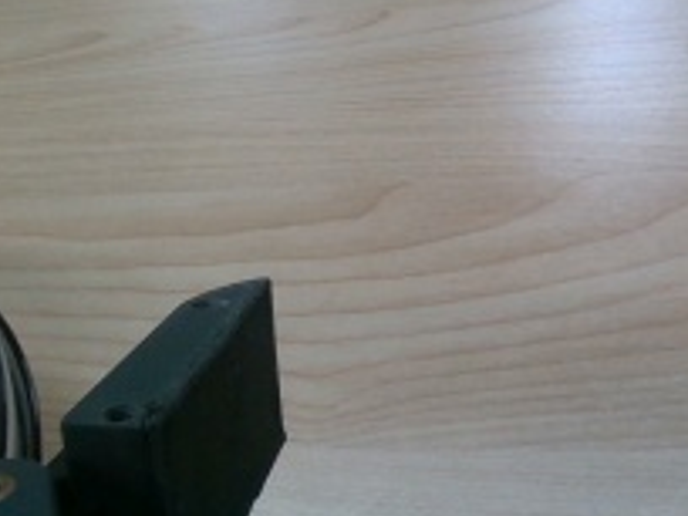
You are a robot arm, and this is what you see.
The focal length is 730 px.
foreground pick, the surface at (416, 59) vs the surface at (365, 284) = surface at (365, 284)
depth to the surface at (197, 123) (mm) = 264
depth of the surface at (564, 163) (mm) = 212
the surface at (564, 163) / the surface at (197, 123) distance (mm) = 127
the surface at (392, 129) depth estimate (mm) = 240
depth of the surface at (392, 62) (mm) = 264
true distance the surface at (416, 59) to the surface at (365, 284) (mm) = 103
